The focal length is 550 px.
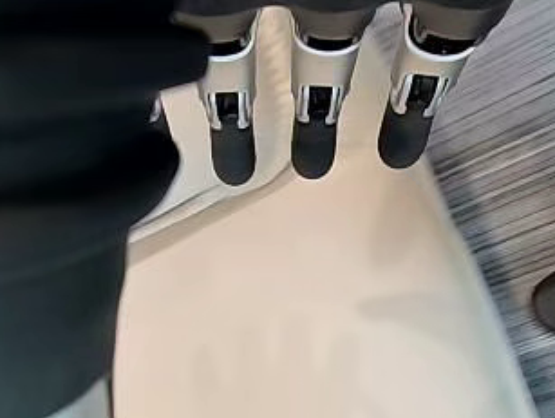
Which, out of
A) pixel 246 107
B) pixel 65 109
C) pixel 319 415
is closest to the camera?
pixel 65 109

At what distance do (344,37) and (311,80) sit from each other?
1.9 cm

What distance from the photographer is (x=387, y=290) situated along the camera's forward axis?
0.251 metres

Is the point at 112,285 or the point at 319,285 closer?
the point at 112,285

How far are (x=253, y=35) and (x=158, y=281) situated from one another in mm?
159

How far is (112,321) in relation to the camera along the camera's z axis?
0.207 feet

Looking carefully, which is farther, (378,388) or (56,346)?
(378,388)

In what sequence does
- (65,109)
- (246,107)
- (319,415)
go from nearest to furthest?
(65,109) < (246,107) < (319,415)

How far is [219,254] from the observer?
256 mm

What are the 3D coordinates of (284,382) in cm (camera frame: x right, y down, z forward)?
(0.3, 7.6, 23.5)

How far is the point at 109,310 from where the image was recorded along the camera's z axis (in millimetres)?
61

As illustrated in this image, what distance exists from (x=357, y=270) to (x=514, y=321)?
1.188 feet

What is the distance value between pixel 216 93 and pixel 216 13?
0.060 m

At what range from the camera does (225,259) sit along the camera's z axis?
0.836 feet

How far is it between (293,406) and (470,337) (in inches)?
4.25

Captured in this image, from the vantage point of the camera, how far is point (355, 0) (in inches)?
3.36

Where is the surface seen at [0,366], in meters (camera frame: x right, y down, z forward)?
(-0.027, 0.015, 0.052)

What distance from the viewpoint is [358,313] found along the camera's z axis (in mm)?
242

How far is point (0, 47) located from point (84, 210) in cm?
1.6

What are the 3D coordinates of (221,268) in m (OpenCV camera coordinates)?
(-0.026, 0.028, 0.255)

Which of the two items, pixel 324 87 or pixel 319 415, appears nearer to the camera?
pixel 324 87

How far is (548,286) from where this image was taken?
0.529m

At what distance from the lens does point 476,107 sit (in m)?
0.583
